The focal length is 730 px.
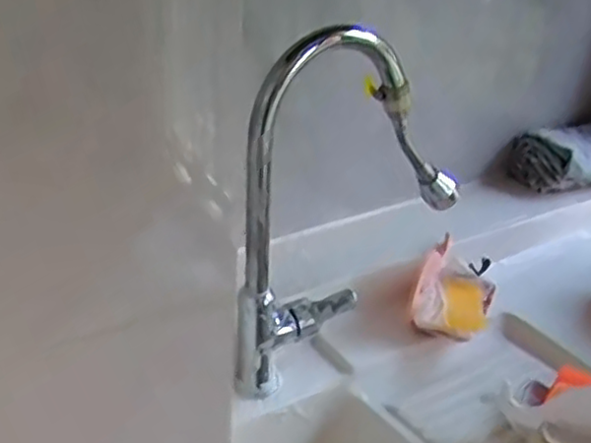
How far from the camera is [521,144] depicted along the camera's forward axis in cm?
113.0

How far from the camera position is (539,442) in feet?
2.257

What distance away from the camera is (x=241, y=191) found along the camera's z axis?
700mm

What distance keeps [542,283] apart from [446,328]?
0.636 ft

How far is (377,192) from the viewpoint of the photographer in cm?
92.1

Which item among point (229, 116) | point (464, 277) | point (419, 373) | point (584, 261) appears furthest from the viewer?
point (584, 261)

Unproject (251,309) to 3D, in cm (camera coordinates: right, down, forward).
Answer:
(-4.5, 9.1, 75.2)

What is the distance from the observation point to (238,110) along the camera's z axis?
2.165 ft

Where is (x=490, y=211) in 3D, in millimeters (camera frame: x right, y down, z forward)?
(334, -18, 1257)

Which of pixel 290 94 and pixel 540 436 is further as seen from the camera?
pixel 290 94

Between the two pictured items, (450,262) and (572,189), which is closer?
(450,262)

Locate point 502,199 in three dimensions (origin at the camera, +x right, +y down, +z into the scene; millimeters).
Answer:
(346, -37, 1221)

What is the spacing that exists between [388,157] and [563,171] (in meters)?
0.387

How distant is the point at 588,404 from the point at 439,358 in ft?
0.597

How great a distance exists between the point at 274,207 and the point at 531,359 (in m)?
0.409

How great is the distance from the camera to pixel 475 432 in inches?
29.70

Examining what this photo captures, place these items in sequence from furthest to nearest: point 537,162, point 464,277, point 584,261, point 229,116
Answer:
point 537,162 > point 584,261 > point 464,277 > point 229,116

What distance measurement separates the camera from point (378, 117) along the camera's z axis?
33.26 inches

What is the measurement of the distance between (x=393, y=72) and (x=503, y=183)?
20.51 inches

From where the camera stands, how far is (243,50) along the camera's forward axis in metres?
0.632

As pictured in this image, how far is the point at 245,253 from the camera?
2.396 feet

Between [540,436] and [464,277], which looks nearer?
[540,436]

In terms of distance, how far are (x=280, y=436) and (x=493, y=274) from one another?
40.1cm
